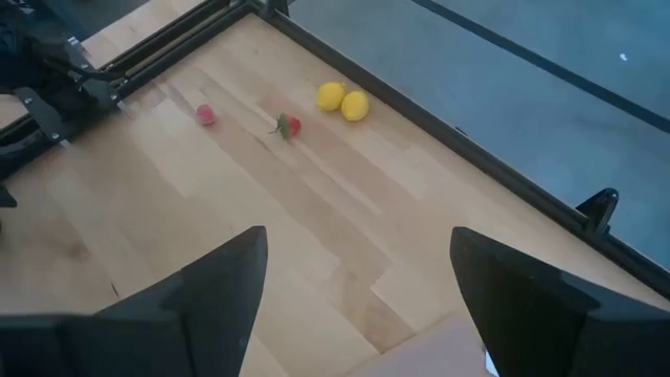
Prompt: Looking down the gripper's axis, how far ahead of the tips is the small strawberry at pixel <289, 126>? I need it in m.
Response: 0.437 m

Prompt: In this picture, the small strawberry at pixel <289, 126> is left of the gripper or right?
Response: left

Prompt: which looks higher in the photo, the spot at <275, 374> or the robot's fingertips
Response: the robot's fingertips

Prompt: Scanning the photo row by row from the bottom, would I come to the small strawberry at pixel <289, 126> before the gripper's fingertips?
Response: no

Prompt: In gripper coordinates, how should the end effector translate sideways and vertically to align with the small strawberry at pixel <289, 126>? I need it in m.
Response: 0.083 m to the left; 0.041 m down

